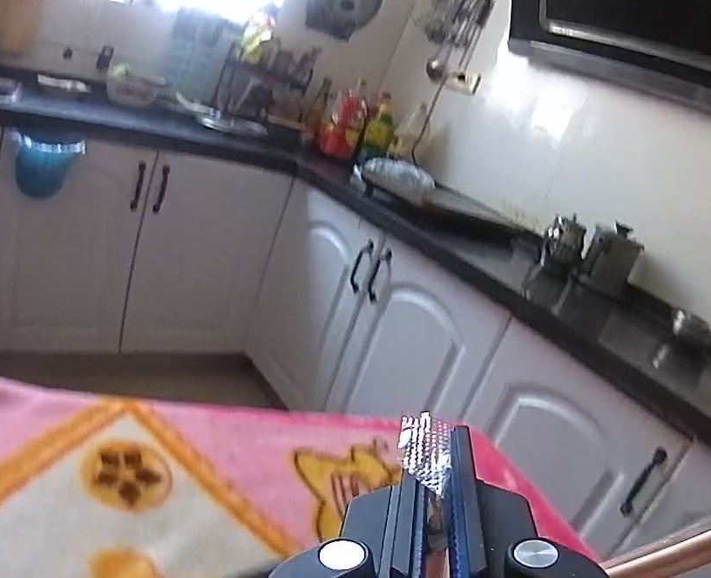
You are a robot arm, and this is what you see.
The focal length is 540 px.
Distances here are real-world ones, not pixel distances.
distance from point (190, 116) to point (613, 176)? Reply in plain English. Going straight from point (190, 116) to point (613, 176) covers 1.25 m.
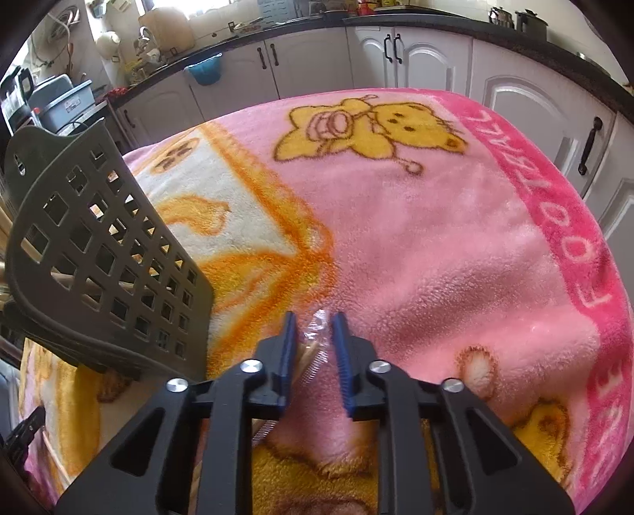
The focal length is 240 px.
distance from point (312, 105) to point (294, 167)? Reply in plain English. Going straight from point (312, 105) to point (294, 167) covers 0.17 m.
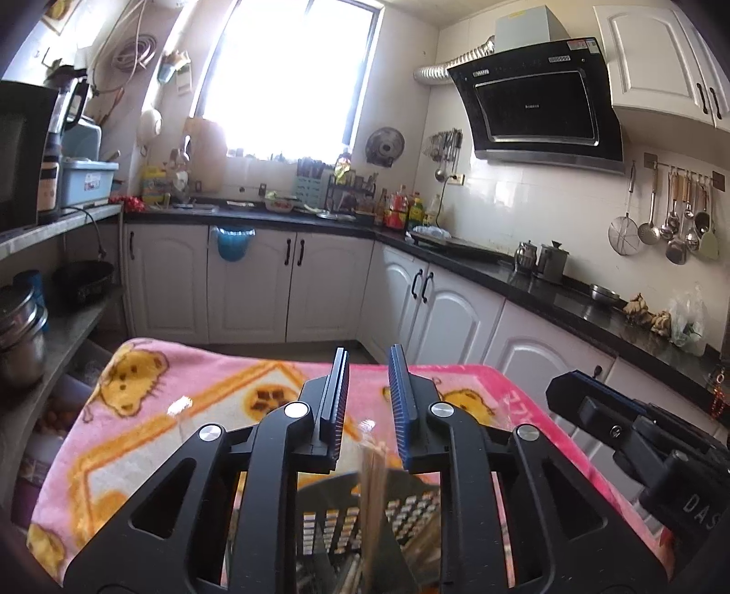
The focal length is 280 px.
distance from point (368, 521) to point (573, 124)? Reply in plain English. Going straight from point (368, 521) to point (573, 124) covers 1.40 m.
